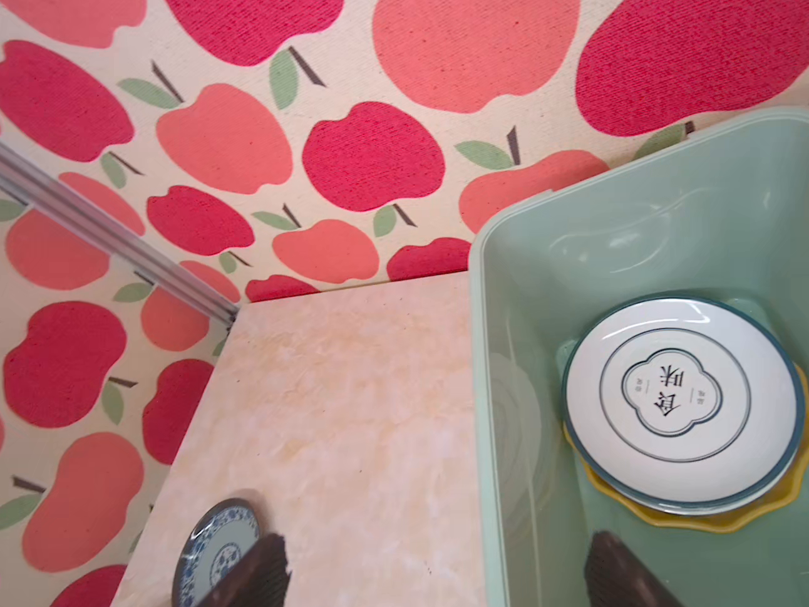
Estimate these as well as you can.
If x were measured rightward from the left edge, which of the yellow scalloped plate near <727, 522> and the image centre would have the higher x, the object or the centre?
a: the object
b: the centre
-> a
If you covered the half of the photo that doesn't show the white plate near <682, 386>, which half would stay visible, right or left?
a: left
b: right
-> b
